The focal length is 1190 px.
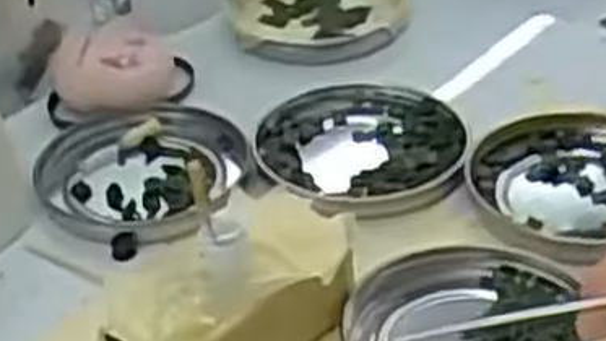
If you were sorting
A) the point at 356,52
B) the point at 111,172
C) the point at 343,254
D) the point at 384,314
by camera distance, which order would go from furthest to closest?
1. the point at 356,52
2. the point at 111,172
3. the point at 384,314
4. the point at 343,254

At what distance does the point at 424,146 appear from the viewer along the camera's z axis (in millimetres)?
454

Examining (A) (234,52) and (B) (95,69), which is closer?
(B) (95,69)

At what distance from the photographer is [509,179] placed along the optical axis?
438 millimetres

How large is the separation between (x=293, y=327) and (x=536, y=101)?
19.4 cm

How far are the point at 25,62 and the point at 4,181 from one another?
0.10m

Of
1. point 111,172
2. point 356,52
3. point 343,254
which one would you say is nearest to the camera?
point 343,254

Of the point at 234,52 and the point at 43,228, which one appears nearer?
the point at 43,228

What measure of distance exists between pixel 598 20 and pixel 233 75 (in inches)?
6.32

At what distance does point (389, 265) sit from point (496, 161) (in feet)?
0.26

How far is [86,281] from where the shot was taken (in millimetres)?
400

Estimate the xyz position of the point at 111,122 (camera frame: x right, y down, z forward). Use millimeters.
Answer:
(-76, -19, 470)

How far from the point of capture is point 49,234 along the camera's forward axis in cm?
42.0

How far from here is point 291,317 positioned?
35.0 cm

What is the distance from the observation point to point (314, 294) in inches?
13.75

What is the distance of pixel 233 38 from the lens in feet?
1.74

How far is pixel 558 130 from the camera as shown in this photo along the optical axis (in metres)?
0.45

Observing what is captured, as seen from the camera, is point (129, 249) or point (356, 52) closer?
point (129, 249)

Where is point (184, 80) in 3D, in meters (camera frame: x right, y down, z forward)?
(-0.050, -0.038, 0.503)

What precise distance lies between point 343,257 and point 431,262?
0.05 metres

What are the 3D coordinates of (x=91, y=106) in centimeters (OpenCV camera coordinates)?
(-8.5, -2.6, 47.8)

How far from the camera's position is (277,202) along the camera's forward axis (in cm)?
37.9

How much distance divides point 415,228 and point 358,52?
0.415ft
